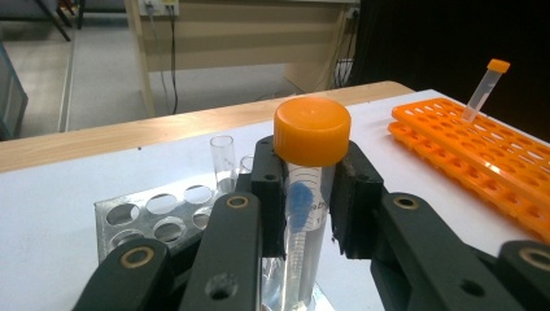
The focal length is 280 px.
Identify whichever of the spot at 110,29 and the spot at 343,101 lies farther from the camera.
Answer:
Between the spot at 343,101 and the spot at 110,29, the one that lies farther from the camera is the spot at 110,29.
Find an orange cap and give the pixel.
Answer:
311,130
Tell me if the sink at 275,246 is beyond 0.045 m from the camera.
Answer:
I'd need a view that shows the sink, and this one doesn't.
